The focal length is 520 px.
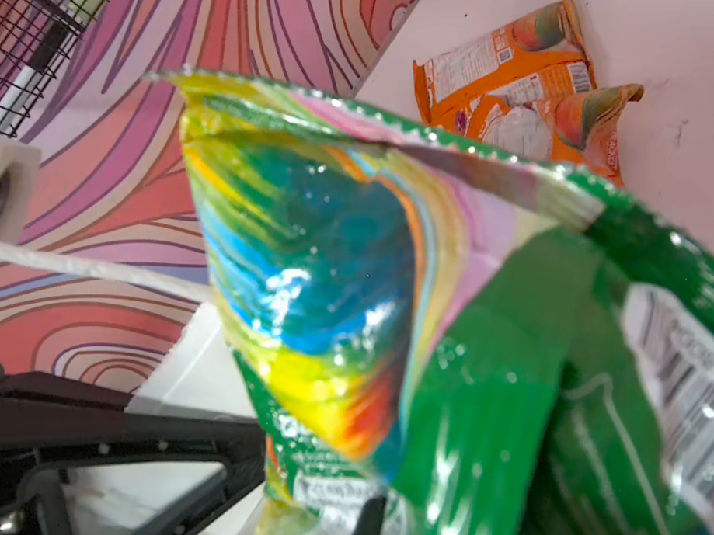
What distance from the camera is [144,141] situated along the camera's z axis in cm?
50.9

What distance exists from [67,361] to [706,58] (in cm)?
63.4

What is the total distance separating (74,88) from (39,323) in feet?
0.699

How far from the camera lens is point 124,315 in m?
0.582

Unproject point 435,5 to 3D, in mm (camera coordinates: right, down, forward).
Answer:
(84, -261, 530)

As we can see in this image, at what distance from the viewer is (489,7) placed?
1.607 ft

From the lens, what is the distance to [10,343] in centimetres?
52.4

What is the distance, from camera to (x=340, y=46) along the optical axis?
0.585 metres

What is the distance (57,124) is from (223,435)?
39.0 cm

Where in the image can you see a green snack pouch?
(500, 328)

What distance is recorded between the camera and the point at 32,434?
15.1 centimetres

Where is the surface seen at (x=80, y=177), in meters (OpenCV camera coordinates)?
(-0.243, -0.078, 0.491)

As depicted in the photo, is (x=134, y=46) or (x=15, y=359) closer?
(x=134, y=46)

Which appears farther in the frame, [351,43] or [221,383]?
[351,43]

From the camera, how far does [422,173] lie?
0.082 meters

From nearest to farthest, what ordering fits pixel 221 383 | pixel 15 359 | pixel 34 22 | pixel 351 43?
pixel 221 383 → pixel 34 22 → pixel 15 359 → pixel 351 43

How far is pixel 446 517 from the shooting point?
0.204ft

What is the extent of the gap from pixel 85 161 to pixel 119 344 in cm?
19.6
